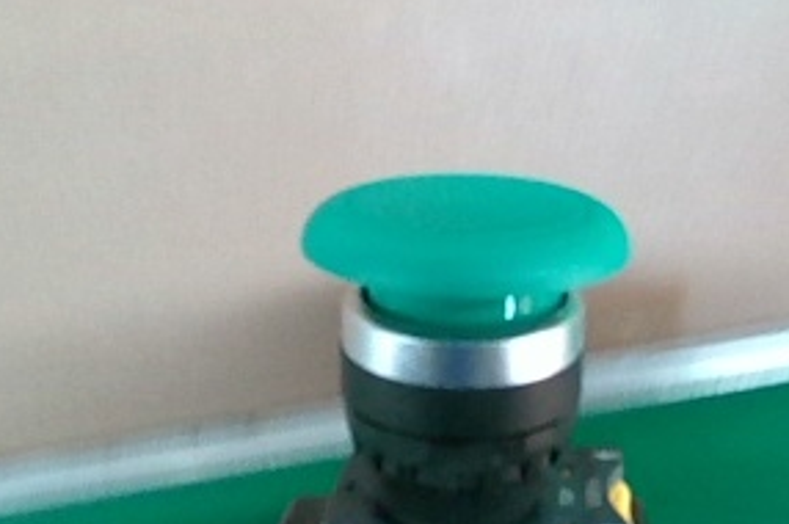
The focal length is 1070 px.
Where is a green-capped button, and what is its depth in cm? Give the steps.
Pixel: (459, 255)
Edges: (307, 255), (627, 255)
Size in pixels = 627 - 307 = 320 px
Actual size ≈ 3.9 cm
Distance from the camera = focal length · actual size / size in pixels = 1070 · 3.9 / 320 = 13.0 cm
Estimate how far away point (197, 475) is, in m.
0.207
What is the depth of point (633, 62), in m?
0.276
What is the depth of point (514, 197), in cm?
14.3
